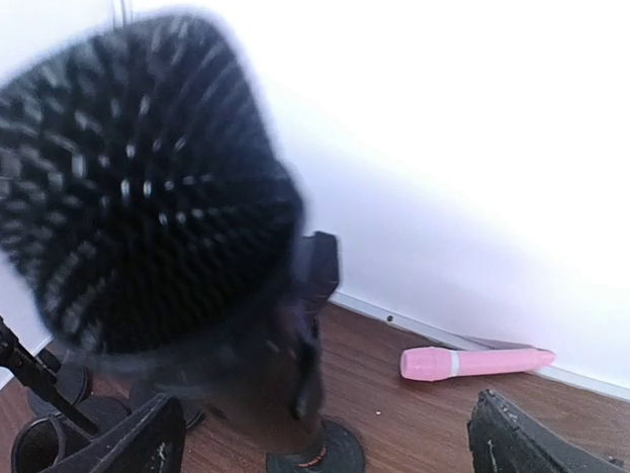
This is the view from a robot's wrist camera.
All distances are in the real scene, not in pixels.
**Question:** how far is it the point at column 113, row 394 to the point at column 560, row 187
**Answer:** Approximately 23.7 inches

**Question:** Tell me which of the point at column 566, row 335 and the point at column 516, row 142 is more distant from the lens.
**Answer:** The point at column 566, row 335

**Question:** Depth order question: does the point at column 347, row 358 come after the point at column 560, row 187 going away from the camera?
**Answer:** Yes

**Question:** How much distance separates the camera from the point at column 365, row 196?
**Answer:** Approximately 16.9 inches

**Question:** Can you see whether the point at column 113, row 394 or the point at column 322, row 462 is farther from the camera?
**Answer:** The point at column 113, row 394

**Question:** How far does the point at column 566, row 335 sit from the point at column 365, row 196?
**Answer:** Approximately 13.5 inches

